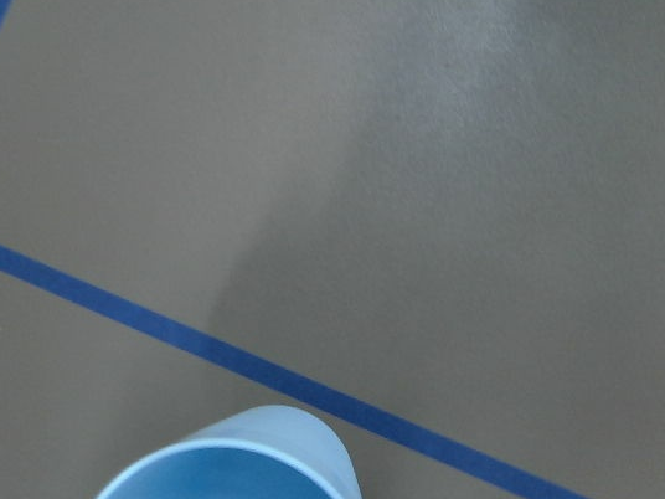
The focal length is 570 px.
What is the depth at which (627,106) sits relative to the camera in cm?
24.0

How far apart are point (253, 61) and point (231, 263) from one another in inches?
3.44

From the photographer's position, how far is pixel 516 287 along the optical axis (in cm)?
23.6

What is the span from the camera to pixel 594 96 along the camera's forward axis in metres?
0.240

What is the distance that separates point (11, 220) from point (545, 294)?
0.746ft

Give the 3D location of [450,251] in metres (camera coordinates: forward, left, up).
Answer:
(0.238, -0.049, -0.001)

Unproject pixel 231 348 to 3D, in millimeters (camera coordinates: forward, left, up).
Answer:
(238, 42, -41)

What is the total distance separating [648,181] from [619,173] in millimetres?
12

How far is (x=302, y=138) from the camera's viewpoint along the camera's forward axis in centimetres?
24.2

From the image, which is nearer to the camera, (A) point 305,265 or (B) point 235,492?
(B) point 235,492

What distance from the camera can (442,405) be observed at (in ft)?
0.767

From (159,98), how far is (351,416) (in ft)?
0.516

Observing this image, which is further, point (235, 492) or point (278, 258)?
point (278, 258)

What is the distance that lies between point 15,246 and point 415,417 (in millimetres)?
184

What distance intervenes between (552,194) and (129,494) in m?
0.192

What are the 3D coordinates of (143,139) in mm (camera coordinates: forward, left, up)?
(244, 81, 47)

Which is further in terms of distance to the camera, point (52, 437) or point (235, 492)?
point (52, 437)

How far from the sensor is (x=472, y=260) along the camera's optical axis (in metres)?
0.237

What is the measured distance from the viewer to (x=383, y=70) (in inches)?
9.58

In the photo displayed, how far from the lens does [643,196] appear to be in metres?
0.237

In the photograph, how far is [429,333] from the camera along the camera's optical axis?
0.236 meters
